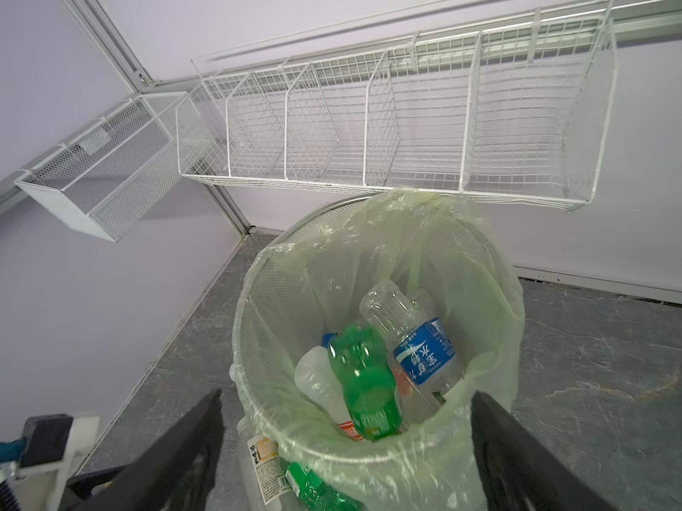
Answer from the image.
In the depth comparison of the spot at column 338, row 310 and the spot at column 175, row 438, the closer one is the spot at column 175, row 438.
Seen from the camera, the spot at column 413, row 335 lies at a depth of 32.9 centimeters.
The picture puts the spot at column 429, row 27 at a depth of 33.3 centimeters.
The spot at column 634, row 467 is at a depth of 35.6 centimeters.
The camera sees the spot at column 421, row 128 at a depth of 43.9 centimeters.
